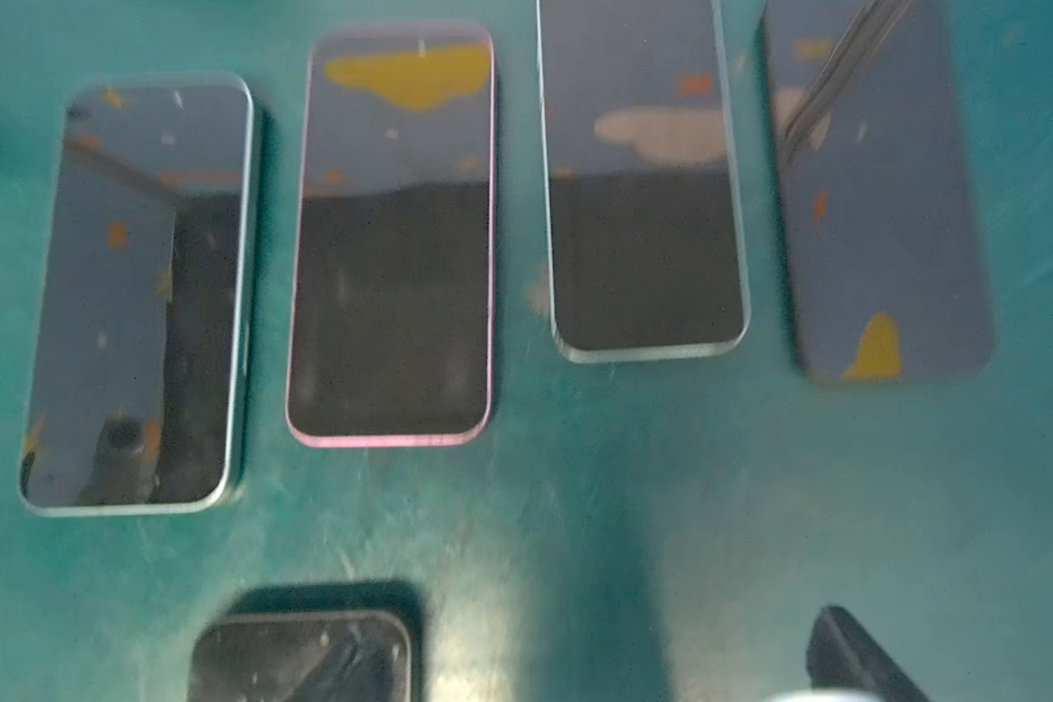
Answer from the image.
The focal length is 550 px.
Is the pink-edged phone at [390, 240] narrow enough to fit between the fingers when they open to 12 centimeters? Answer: Yes
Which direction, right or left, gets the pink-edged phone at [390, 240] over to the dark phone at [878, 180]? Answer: right
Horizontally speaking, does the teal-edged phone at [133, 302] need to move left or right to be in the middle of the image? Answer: right
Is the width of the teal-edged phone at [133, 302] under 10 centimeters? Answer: Yes
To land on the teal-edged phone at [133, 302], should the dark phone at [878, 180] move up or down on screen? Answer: down
